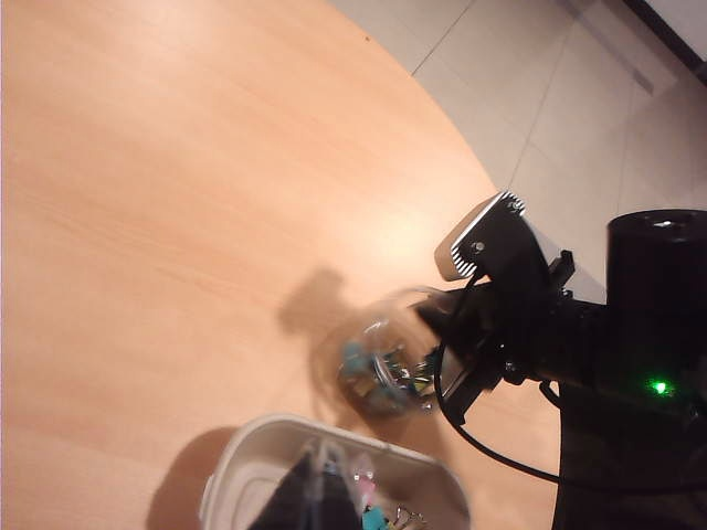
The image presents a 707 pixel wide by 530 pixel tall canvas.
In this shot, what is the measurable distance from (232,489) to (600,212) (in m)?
2.43

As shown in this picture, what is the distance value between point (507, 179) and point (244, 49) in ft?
5.79

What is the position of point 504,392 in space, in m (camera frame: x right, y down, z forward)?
(0.139, 0.124, 0.494)

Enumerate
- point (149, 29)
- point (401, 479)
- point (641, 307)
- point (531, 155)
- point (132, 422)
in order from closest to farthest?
point (641, 307) < point (132, 422) < point (401, 479) < point (149, 29) < point (531, 155)

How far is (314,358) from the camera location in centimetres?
40.9

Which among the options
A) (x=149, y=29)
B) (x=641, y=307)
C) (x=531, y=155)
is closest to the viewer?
(x=641, y=307)

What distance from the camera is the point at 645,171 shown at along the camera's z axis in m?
2.86

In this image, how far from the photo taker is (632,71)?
3449 millimetres

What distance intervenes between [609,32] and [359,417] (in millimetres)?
4025

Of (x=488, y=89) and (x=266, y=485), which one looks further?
(x=488, y=89)

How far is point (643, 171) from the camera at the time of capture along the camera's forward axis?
112.09 inches

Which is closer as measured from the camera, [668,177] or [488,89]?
[488,89]

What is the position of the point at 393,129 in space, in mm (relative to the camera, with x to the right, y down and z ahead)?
(37, -163, 596)

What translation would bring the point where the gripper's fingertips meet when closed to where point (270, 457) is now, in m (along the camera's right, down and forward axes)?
(-0.055, 0.095, 0.254)

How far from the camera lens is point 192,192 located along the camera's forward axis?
0.42 metres

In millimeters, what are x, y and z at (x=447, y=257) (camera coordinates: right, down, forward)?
(53, -5, 313)

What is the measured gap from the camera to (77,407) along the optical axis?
12.41 inches

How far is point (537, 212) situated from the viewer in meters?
2.12

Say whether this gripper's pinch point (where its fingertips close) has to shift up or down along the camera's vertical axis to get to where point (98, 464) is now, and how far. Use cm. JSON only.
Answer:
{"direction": "down", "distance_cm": 8.3}

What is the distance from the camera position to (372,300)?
1.526 ft

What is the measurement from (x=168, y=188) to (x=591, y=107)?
9.783 ft

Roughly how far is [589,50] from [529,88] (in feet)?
3.24

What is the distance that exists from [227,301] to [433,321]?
0.16 m

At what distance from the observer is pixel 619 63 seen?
11.122 feet

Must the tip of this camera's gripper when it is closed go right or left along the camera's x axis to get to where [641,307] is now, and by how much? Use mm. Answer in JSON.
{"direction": "right", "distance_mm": 160}

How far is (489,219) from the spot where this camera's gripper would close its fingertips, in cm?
24.1

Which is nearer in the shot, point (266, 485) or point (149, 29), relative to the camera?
point (266, 485)
